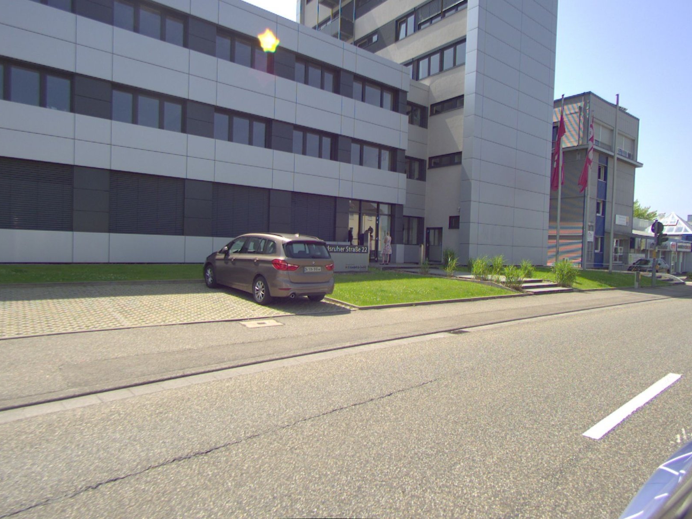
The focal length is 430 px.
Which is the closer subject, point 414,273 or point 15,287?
point 15,287

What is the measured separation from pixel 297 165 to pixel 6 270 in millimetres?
12248

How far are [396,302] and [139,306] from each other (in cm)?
601

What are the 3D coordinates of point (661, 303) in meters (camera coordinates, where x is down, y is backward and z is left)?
(1.42, -14.97, -10.65)

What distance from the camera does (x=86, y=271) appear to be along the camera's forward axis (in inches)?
489

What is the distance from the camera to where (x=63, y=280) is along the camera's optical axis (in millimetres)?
10877

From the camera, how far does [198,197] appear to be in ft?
57.5

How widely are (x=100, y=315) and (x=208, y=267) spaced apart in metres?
4.36

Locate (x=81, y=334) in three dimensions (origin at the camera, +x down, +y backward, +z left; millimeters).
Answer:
(1101, -6342, 3997)

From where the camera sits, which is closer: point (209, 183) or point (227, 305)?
point (227, 305)

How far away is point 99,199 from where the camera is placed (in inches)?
601

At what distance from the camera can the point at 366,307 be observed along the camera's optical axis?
33.6ft

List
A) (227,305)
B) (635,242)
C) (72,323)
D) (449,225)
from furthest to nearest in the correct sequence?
(635,242) > (449,225) > (227,305) > (72,323)

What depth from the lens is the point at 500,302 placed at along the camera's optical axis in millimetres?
12632

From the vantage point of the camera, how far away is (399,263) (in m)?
22.9

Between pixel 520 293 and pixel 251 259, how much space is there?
923 centimetres

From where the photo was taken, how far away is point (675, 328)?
9.64 meters

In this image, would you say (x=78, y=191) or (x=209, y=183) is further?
(x=209, y=183)

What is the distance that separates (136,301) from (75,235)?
24.6 feet

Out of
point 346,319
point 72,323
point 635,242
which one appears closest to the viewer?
point 72,323

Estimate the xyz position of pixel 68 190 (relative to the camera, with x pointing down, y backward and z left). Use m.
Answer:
(-2.35, -14.77, 9.83)

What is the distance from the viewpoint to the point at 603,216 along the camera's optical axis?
3647cm

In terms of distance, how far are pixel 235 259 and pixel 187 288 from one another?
179 centimetres
